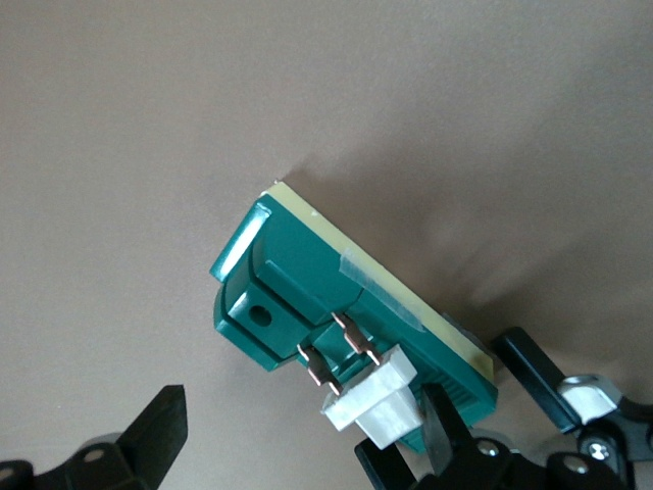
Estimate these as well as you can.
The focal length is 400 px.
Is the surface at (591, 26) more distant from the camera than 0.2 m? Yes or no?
No

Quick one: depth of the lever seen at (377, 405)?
Approximately 0.129 m

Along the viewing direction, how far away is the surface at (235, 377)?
Approximately 0.216 m

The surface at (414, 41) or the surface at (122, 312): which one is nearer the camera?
The surface at (414, 41)

